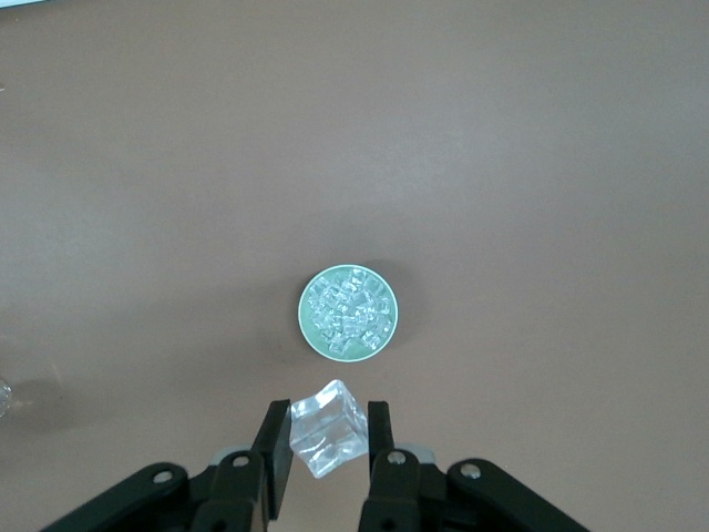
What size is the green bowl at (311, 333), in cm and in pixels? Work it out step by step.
True size ~ 13.6 cm
Opposite edges: (298, 313), (398, 313)
Size in the image = 398 - 298 = 100 px
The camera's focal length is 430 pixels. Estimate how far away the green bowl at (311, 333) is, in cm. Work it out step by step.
Depth = focal length * true size / size in the image = 430 * 13.6 / 100 = 58.5 cm
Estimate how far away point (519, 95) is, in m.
0.599
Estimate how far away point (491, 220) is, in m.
0.618
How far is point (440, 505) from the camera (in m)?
0.105
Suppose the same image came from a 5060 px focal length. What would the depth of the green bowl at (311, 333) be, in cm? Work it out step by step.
Depth = focal length * true size / size in the image = 5060 * 13.6 / 100 = 688.2 cm
